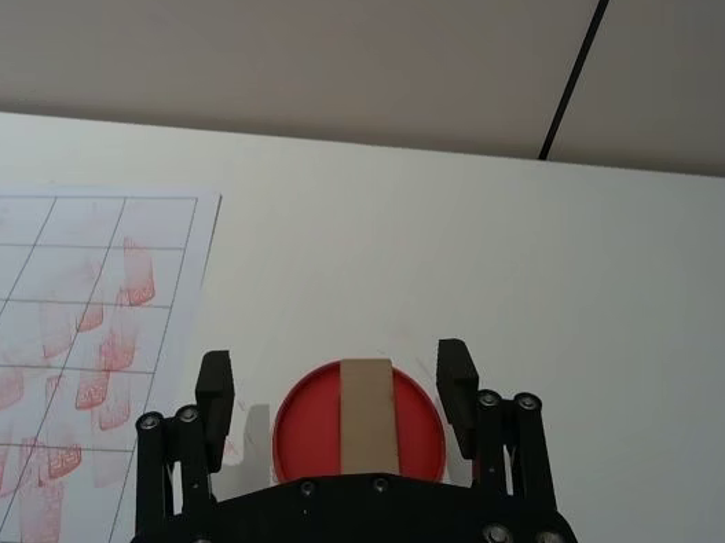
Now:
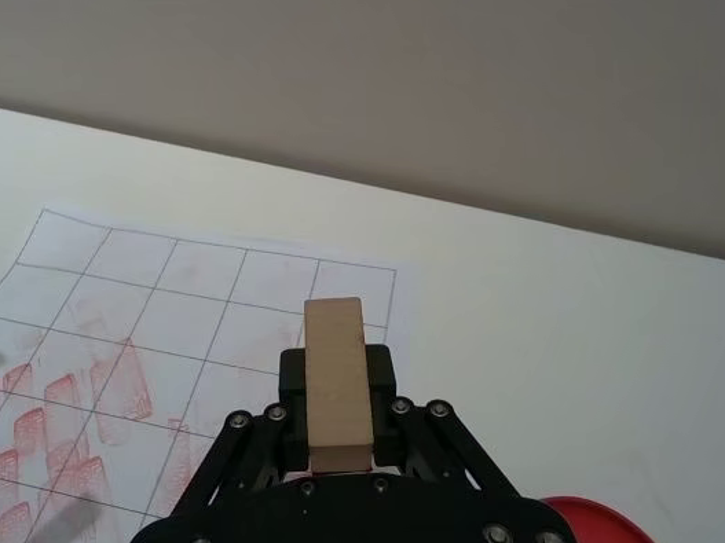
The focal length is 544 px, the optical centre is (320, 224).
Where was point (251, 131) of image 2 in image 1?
[60, 88]
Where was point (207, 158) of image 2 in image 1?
[22, 121]
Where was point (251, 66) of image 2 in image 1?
[39, 20]
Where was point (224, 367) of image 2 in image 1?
[26, 303]
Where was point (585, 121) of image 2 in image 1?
[347, 38]
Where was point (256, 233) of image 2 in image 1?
[66, 181]
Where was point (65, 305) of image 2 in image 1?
out of view
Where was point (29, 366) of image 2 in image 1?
out of view
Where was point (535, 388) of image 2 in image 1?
[320, 283]
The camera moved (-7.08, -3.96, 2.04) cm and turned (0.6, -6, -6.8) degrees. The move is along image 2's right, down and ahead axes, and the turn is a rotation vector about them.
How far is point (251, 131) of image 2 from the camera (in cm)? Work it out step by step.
In image 1: (60, 88)
Lens distortion: small
With the camera's turn undone = (60, 88) rotated by (-0.6, 6, 6.8) degrees = (144, 74)
Parallax in x = 144 − 251 = -107 px
Pixels from centre = 144 − 320 = -176 px
Depth = (focal length × move right − pixels from centre × move ahead) / parallax = (544 × (-7.08) − (-176) × 2.04) / (-107) = (-3851.52 − (-359.04)) / (-107) = -3492.48 / (-107) = 32.6 cm
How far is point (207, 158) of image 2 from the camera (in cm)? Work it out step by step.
In image 1: (22, 121)
Lens distortion: small
With the camera's turn undone = (22, 121) rotated by (-0.6, 6, 6.8) degrees = (106, 102)
Parallax in x = 106 − 207 = -101 px
Pixels from centre = 106 − 320 = -214 px
Depth = (focal length × move right − pixels from centre × move ahead) / parallax = (544 × (-7.08) − (-214) × 2.04) / (-101) = (-3851.52 − (-436.56)) / (-101) = -3414.96 / (-101) = 33.8 cm
